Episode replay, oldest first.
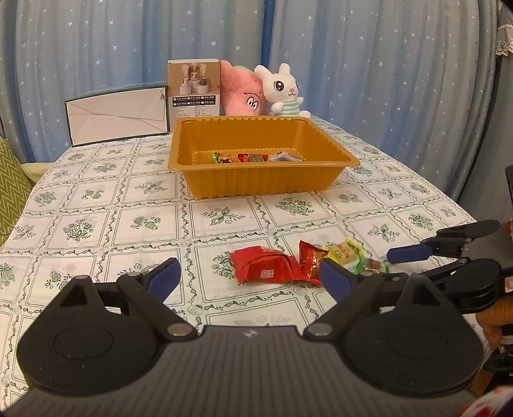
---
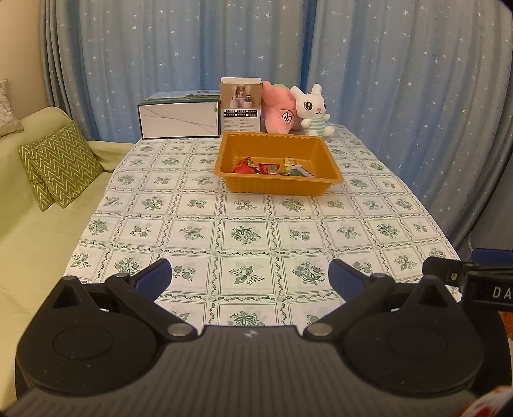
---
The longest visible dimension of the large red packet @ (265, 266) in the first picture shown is 2.5 inches.
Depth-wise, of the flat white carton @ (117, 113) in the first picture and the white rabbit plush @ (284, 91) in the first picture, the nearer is the flat white carton.
